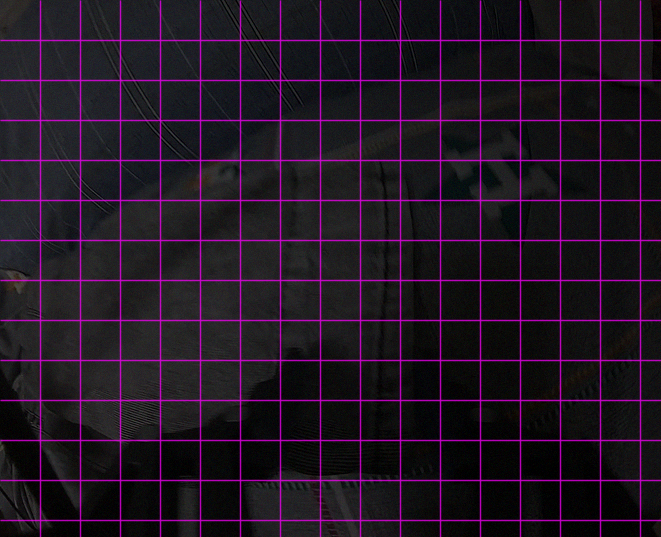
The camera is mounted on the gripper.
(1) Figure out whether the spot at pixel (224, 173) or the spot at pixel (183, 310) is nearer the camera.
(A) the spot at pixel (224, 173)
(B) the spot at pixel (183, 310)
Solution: B
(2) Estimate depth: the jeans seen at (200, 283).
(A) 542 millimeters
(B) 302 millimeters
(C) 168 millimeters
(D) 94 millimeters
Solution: C
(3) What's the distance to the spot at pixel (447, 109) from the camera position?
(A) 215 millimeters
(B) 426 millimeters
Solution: A
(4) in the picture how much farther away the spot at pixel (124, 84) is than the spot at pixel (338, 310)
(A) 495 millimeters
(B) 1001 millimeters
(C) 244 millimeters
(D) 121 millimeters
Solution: D
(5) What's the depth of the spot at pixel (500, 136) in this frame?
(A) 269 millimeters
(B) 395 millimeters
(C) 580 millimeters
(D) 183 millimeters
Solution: D
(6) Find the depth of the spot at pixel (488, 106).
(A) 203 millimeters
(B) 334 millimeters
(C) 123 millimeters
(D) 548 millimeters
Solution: A
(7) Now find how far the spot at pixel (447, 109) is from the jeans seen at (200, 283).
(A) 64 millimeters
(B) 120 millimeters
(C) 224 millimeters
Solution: C
